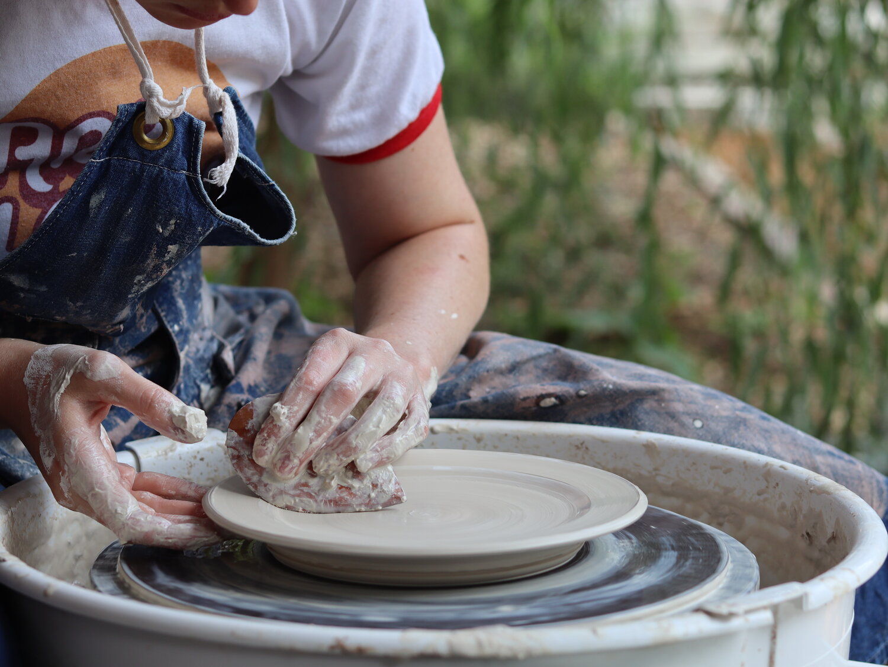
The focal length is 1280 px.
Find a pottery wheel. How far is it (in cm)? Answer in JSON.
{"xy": [545, 597], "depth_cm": 66.3}
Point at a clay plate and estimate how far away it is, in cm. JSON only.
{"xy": [445, 520], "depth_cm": 72.8}
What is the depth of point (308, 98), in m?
0.964
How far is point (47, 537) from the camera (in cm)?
78.2
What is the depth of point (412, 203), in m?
0.995
